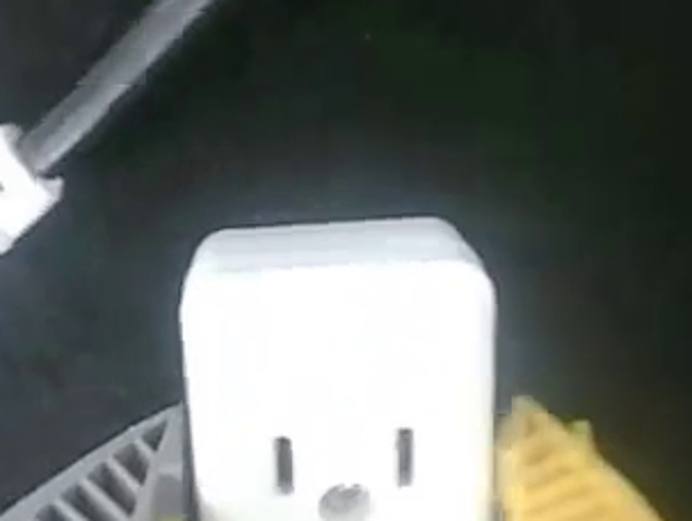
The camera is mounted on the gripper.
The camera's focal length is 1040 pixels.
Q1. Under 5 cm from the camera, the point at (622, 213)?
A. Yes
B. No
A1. B

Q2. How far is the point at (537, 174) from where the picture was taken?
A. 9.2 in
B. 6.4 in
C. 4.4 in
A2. C

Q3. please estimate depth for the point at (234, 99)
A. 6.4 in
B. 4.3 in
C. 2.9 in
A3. B

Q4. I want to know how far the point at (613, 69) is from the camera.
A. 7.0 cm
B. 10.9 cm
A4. B

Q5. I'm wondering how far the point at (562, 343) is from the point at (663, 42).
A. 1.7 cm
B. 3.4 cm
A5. B

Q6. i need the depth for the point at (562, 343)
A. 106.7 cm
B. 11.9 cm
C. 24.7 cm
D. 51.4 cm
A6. B

